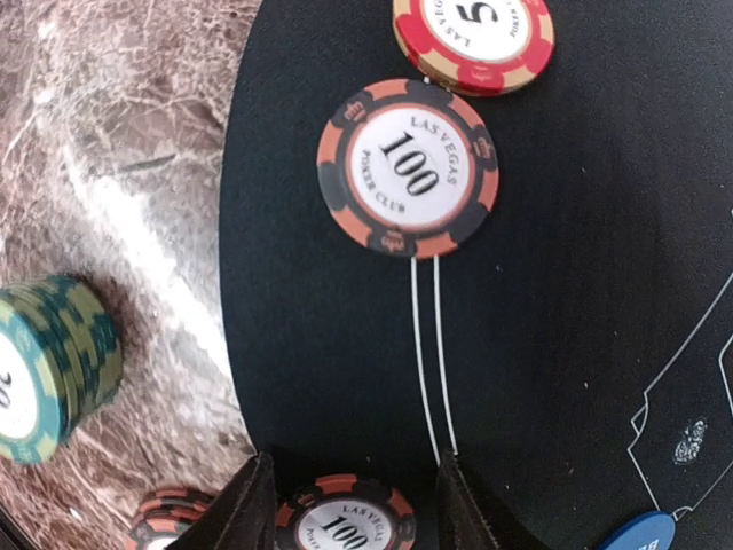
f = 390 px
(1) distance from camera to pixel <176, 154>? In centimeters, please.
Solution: 8.6
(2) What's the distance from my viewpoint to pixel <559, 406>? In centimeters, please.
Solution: 9.5
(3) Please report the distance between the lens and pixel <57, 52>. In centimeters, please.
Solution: 8.1
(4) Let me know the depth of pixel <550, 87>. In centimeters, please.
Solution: 8.6
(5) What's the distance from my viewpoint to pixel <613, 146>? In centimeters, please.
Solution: 8.8
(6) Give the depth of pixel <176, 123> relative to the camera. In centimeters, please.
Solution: 8.5
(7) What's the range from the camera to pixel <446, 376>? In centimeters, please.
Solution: 9.2
